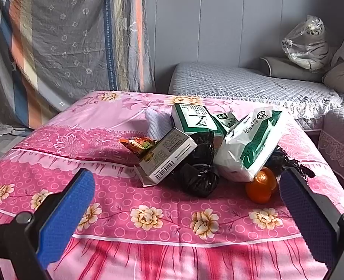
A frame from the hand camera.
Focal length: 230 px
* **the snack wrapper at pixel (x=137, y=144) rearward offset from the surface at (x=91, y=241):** 15 centimetres
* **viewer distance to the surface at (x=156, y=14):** 180 centimetres
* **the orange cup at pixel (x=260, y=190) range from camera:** 34 centimetres
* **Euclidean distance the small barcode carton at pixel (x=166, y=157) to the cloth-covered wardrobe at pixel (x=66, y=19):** 151 centimetres
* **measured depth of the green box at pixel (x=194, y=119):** 49 centimetres
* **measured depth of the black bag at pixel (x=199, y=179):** 35 centimetres
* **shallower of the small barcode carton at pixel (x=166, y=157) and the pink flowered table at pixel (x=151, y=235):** the pink flowered table
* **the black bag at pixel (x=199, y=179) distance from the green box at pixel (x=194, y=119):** 18 centimetres
